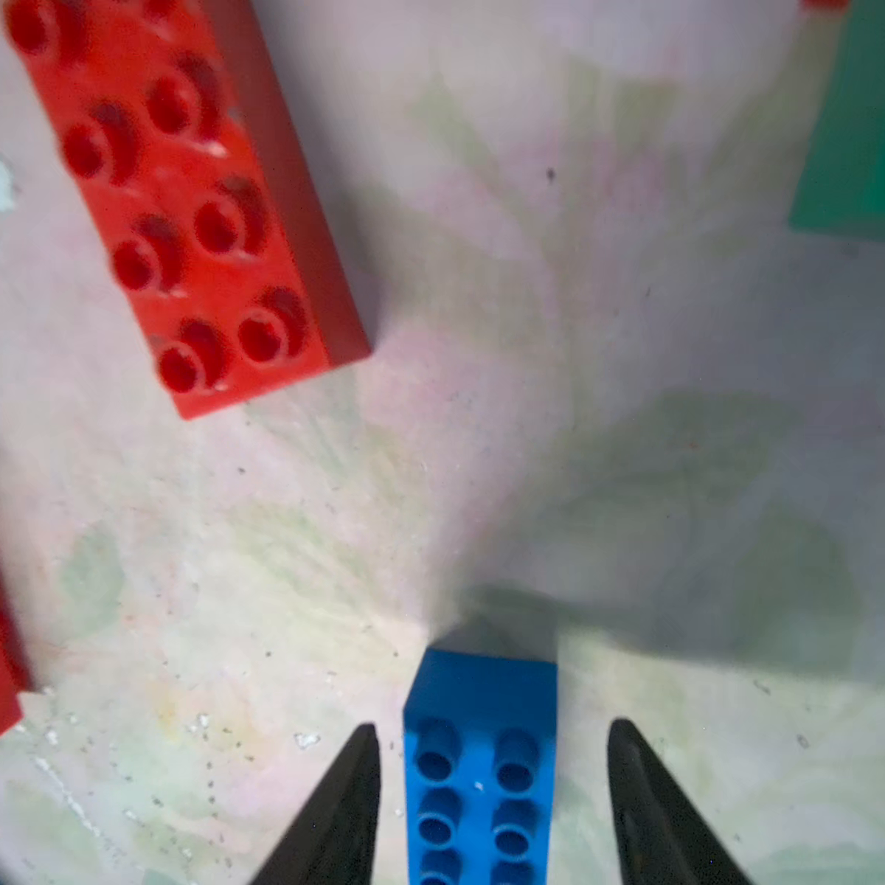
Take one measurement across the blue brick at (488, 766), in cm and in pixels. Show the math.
Actual size ≈ 3.0 cm
Edges: (405, 766), (555, 766)
Apparent size = 555 − 405 = 150 px
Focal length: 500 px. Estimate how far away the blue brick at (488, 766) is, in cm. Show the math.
Depth = focal length × actual size ÷ apparent size = 500 × 3.0 ÷ 150 = 10.0 cm
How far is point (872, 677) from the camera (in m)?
0.106
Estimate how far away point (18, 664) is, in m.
0.141
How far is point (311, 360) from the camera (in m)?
0.085
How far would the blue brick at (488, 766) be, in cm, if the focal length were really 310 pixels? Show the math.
Depth = focal length × actual size ÷ apparent size = 310 × 3.0 ÷ 150 = 6.2 cm
